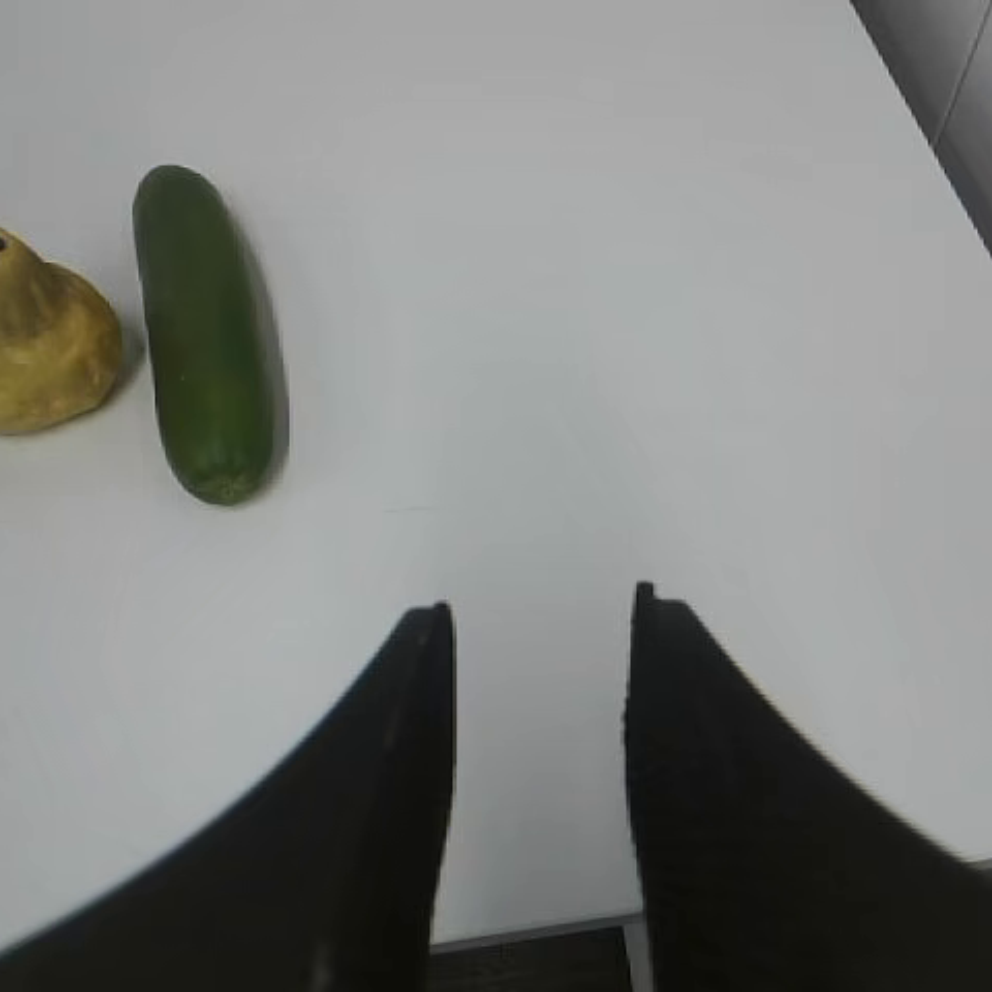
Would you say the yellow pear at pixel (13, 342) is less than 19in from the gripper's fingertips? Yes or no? Yes.
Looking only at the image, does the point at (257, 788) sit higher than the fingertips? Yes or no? No.
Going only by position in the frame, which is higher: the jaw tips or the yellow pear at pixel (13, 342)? The yellow pear at pixel (13, 342).
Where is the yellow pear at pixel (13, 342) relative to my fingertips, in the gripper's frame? Left by 7.2in, down by 1.5in and forward by 9.9in.
